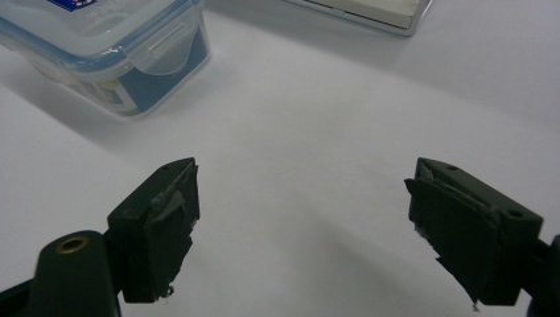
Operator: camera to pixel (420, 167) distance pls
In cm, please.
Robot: 9.0 cm
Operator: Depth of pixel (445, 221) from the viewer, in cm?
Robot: 7.8 cm
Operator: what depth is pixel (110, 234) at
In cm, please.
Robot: 6.5 cm
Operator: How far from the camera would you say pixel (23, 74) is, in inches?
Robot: 8.3 in
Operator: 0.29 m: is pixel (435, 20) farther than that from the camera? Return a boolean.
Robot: False
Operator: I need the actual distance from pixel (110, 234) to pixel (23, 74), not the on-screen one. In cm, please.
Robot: 22.4 cm
